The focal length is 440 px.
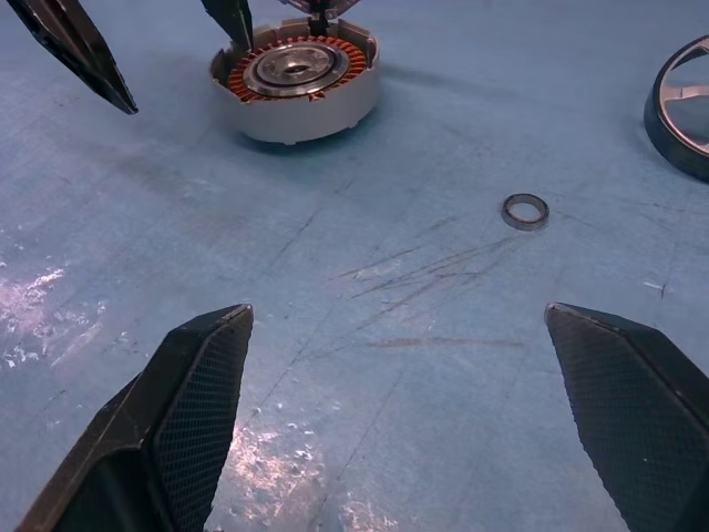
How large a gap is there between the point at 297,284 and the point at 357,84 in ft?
0.37

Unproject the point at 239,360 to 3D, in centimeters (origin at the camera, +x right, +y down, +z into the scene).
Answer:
(-2.4, 2.1, 9.8)

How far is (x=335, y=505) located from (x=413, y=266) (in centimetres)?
9.8

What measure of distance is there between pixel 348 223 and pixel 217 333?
5.23 inches

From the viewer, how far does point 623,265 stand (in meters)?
0.18

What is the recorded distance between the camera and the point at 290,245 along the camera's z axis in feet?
0.67

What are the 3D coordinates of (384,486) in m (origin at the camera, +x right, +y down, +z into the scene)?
(0.013, 0.072, 0.143)

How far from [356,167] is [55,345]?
0.528 feet

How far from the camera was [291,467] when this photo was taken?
0.15 meters

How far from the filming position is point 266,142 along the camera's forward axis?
0.832 feet

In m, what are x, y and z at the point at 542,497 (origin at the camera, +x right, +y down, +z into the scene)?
(0.062, 0.073, 0.138)

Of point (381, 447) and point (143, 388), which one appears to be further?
point (381, 447)

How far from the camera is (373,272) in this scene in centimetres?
19.1

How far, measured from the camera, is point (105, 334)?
187mm

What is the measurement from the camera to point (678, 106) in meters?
0.24

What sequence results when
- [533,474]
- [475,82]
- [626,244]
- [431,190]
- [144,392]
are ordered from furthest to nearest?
[475,82]
[431,190]
[626,244]
[533,474]
[144,392]

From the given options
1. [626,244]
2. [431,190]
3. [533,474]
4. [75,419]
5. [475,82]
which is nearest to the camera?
[533,474]

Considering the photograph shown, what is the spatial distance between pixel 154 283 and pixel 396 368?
0.381 feet

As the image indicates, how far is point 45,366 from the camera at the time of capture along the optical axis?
179 millimetres

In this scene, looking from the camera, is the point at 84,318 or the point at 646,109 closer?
the point at 84,318

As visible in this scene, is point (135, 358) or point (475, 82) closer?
point (135, 358)

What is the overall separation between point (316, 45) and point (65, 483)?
25.5 cm

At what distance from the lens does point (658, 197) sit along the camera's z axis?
203 mm
